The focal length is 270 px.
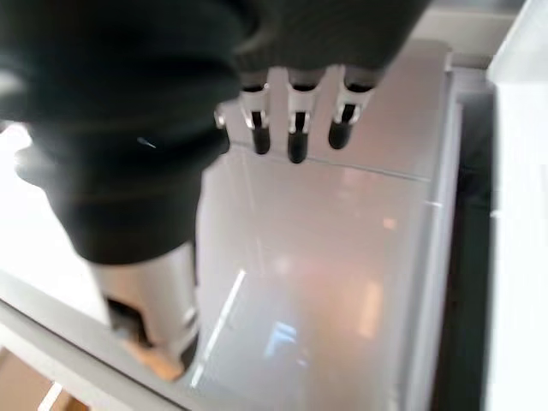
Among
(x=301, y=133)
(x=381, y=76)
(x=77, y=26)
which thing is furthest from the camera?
(x=301, y=133)

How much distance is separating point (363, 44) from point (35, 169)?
3.15 inches

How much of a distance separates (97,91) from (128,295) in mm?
48

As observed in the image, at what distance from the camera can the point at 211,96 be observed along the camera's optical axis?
5.4 cm

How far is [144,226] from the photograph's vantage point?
0.061 meters

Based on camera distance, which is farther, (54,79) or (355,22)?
(355,22)

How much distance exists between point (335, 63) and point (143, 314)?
8.6 cm

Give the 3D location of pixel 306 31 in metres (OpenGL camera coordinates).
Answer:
(0.010, 0.043, -0.062)

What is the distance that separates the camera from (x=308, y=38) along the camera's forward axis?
0.065 metres

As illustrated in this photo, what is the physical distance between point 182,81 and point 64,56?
0.017 meters

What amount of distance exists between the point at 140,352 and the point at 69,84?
0.229ft

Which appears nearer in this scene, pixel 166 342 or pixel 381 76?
pixel 166 342

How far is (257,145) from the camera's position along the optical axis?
18.9cm

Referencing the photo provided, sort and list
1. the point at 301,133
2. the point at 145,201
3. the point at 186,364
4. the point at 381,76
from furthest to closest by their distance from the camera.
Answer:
the point at 301,133
the point at 381,76
the point at 186,364
the point at 145,201

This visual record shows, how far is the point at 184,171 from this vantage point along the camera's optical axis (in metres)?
0.059

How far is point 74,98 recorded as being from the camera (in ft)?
0.145

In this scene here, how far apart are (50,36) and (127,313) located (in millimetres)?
62

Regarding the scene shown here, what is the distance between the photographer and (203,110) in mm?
55

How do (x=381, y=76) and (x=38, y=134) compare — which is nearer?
(x=38, y=134)

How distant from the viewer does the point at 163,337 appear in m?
0.077

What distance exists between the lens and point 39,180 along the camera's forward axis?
0.175 ft

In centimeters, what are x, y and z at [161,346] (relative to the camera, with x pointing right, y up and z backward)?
(-2.9, -3.7, -7.9)

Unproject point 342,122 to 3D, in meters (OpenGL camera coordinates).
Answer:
(0.048, 0.057, -0.161)
